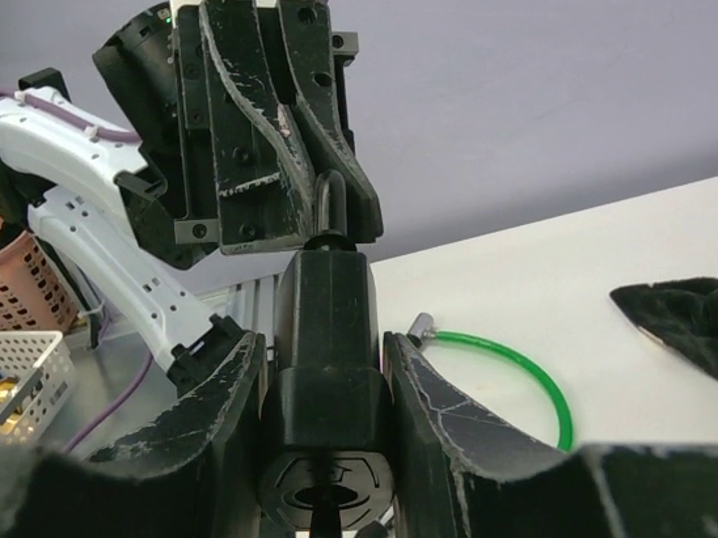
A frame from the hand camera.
Question: Say whether pixel <550, 170> sits closer to the lens than pixel <308, 461> does.
a. No
b. Yes
Answer: a.

Question: More than 9 cm between the camera and pixel <249, 21>?
a. Yes
b. No
Answer: a.

Question: Estimate the camera's range to pixel <198, 50>.
a. 22.0 cm
b. 31.1 cm
Answer: a.

Question: How much distance lies between pixel <308, 461> and pixel <632, 236>, point to point?
a. 48.6 cm
b. 74.2 cm
Answer: b.

Question: How far does the camera sit from pixel <632, 236>?
a. 146.7 cm
b. 74.5 cm
Answer: b.

